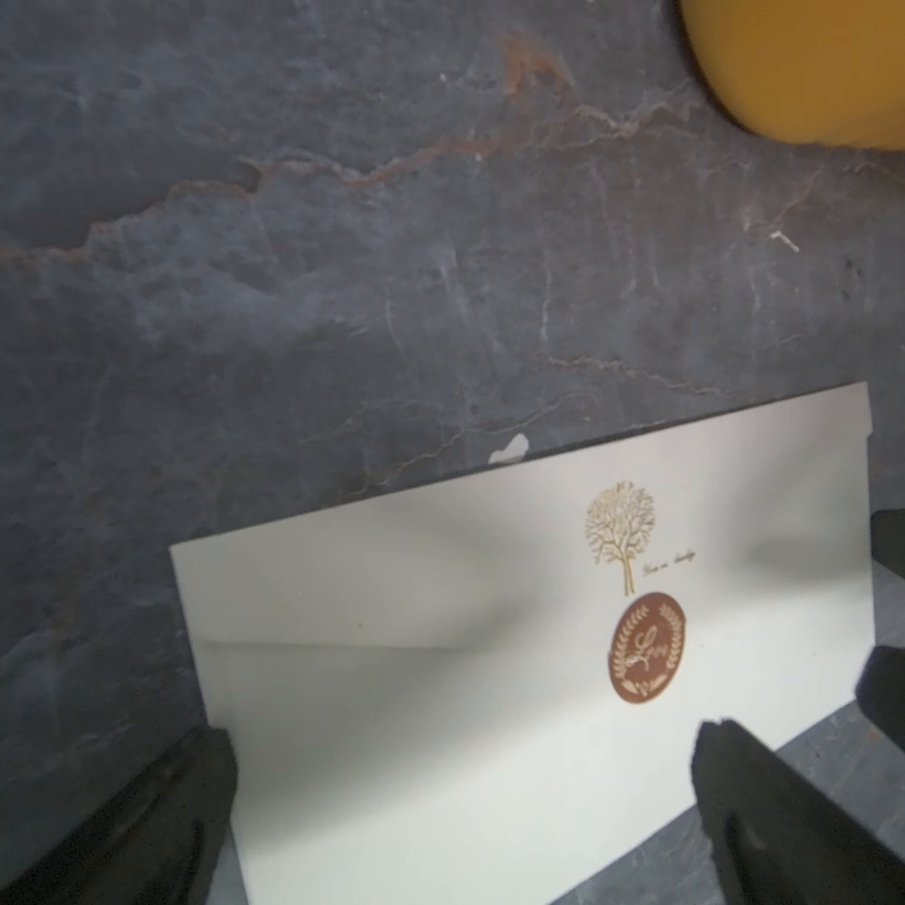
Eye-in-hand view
A card covers exactly one half of the image, left or right. Which half must it be if the round brown seal is hidden? Return JSON.
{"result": "right"}

Suppose the white envelope got nudged directly toward the round brown seal. Would it move to the right or left in the image? Return JSON.
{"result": "right"}

